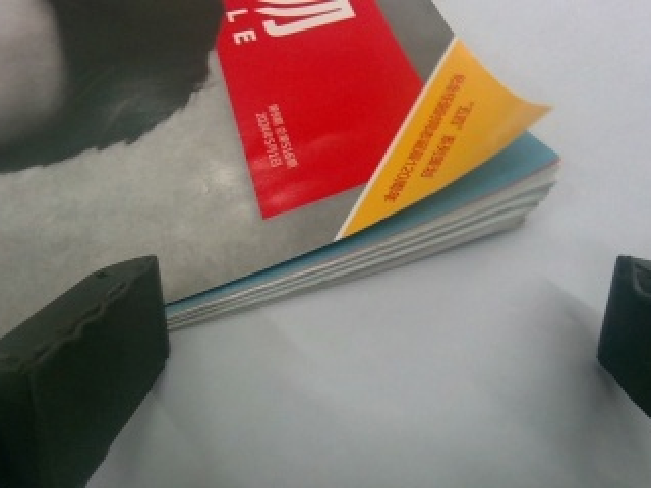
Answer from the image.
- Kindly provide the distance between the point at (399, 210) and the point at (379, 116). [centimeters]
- Approximately 3.0 centimeters.
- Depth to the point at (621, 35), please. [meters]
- Approximately 0.132 meters.
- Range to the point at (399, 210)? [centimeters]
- Approximately 10.7 centimeters.
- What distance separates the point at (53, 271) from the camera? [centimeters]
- Approximately 10.5 centimeters.
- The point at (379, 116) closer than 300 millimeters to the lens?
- Yes.
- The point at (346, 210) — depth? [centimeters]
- Approximately 10.8 centimeters.
